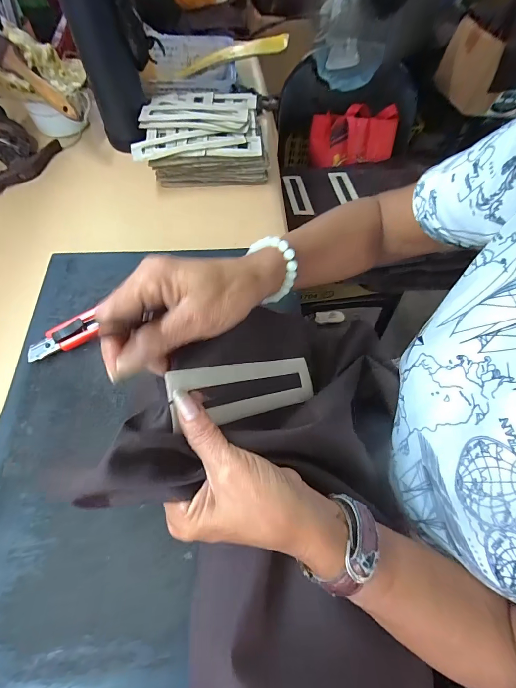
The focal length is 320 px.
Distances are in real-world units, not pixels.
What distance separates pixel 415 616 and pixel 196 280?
0.244m

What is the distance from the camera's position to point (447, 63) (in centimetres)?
134.6

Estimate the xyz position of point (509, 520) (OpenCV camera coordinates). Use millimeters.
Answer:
(138, 97, 177)

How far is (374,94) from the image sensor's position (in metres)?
0.800

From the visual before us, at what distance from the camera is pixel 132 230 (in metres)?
0.465

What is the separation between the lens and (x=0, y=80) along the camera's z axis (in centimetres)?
45.2

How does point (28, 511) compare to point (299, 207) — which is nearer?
point (28, 511)

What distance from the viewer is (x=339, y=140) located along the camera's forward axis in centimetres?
83.1

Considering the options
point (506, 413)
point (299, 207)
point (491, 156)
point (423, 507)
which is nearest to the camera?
point (506, 413)

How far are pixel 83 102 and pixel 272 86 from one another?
0.515m

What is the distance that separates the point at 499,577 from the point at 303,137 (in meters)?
0.909

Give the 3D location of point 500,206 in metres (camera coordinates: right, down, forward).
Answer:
(0.165, -0.094, 0.217)

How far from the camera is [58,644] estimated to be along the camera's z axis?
224 mm

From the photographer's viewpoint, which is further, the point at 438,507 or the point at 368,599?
the point at 438,507

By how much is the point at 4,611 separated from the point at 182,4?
216.6 cm

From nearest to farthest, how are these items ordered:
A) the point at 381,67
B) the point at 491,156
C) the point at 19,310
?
the point at 491,156
the point at 19,310
the point at 381,67

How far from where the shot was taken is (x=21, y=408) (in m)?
0.297

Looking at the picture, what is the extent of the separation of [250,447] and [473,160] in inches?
10.13

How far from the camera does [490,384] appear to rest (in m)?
0.203

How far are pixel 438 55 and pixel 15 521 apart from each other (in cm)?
200.0

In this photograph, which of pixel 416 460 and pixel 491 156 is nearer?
pixel 491 156

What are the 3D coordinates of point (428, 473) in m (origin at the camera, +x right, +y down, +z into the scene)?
(0.127, 0.097, 0.239)

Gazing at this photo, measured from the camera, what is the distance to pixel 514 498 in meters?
0.181
